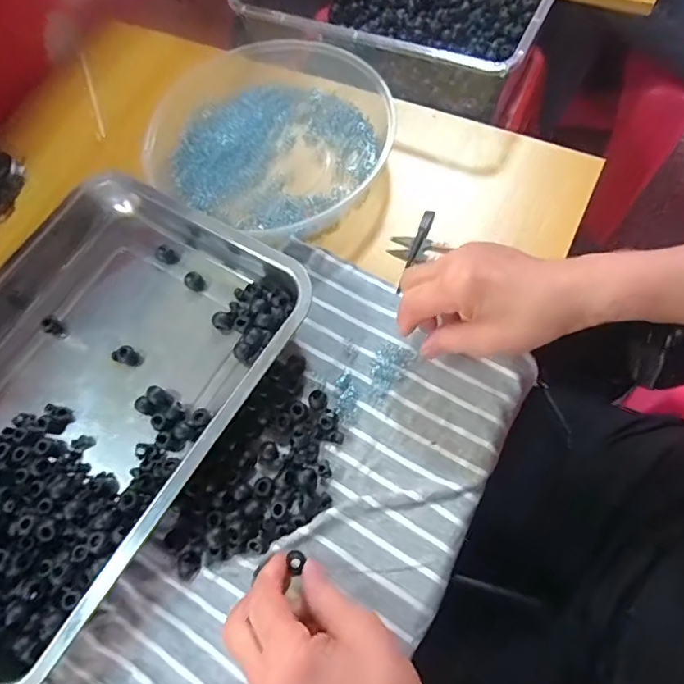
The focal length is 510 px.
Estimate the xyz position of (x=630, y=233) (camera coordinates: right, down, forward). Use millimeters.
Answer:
(555, -209, 982)

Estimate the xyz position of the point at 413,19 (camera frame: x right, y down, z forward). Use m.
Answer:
(0.082, -0.369, 0.583)

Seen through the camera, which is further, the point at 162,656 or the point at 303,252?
the point at 303,252

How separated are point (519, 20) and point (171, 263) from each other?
1.714ft

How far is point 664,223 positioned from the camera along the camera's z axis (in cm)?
97.1

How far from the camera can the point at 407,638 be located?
0.335m

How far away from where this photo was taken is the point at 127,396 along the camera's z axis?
412mm

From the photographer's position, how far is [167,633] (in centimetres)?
34.9

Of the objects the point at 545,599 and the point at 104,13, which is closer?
the point at 545,599

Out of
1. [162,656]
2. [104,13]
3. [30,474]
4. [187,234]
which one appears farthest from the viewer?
[104,13]

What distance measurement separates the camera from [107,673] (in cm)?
34.4

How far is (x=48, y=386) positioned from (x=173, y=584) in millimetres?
196

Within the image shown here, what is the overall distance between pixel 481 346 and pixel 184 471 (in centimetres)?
21.8

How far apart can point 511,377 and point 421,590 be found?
6.55 inches

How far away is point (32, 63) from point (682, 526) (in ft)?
2.916

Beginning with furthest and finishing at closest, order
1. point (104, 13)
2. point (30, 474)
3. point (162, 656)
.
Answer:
point (104, 13) > point (30, 474) > point (162, 656)

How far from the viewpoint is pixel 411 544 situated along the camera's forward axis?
0.355 meters

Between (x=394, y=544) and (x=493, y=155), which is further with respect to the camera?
(x=493, y=155)

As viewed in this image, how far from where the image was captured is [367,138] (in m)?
0.488

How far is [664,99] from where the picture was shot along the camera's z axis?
2.372 ft

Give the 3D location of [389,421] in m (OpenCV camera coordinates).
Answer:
(0.037, 0.061, 0.389)

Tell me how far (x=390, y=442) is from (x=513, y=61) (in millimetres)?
334

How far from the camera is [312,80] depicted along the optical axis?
21.00 inches
